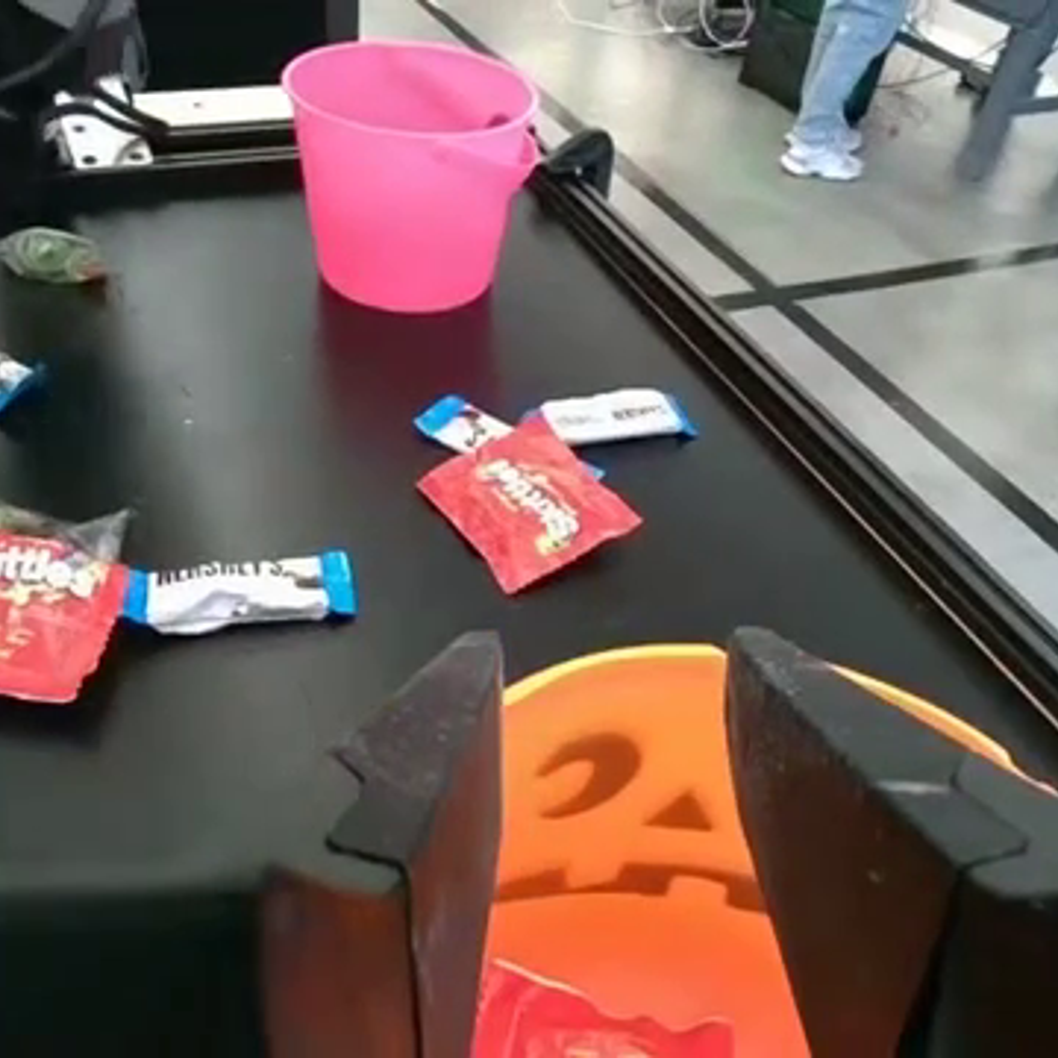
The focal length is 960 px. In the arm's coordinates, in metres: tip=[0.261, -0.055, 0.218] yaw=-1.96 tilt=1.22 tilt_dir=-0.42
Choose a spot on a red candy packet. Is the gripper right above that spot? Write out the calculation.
Red candy packet: at (518, 495)
Spot straight below the gripper: below the image
Gap right in the image ≈ 0.005 m
Gap up in the image ≈ 0.280 m
Image right, in the arm's axes = (cos(yaw), sin(yaw)) = (cos(-1.96), sin(-1.96)) = (-0.379, -0.925)
Image up, in the arm's axes = (-sin(yaw), cos(yaw)) = (0.925, -0.379)
Move = gap right * image right + gap up * image up = 0.005 * (-0.379, -0.925) + 0.280 * (0.925, -0.379) = (0.257, -0.111) m
Target = tip + move = (0.261, -0.055) + (0.257, -0.111) = (0.518, -0.166) m
Distance to move = sqrt(0.257^2 + (-0.111)^2) = 0.280 m
Lined up (within 0.02 m)? 0.280 >= 0.02, so no
